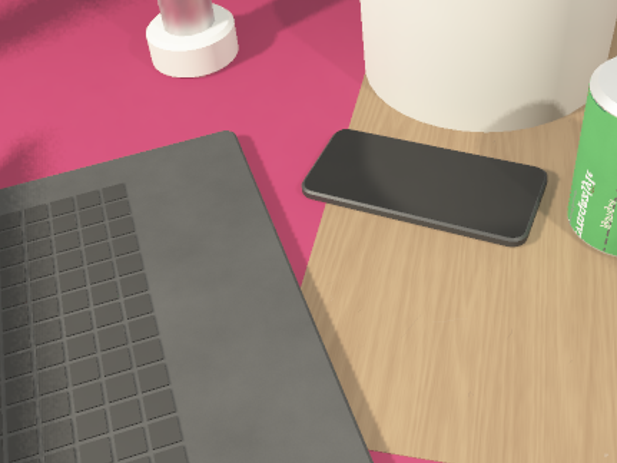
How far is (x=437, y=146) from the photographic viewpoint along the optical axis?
0.606 m

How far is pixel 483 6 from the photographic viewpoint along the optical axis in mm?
551

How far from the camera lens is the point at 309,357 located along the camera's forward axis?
0.477 metres

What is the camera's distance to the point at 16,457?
444mm

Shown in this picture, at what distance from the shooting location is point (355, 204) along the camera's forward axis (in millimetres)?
572

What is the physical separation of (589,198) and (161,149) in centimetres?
30.9

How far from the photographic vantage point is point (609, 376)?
1.532ft

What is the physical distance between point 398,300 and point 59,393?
210mm

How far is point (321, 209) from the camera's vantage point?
22.90 inches

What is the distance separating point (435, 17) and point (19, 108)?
366 millimetres

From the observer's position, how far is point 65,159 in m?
0.647

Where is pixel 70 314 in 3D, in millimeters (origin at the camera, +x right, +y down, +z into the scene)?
(-149, 52, 515)

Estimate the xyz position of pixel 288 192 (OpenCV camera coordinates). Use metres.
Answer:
(-0.015, -0.028, 0.597)
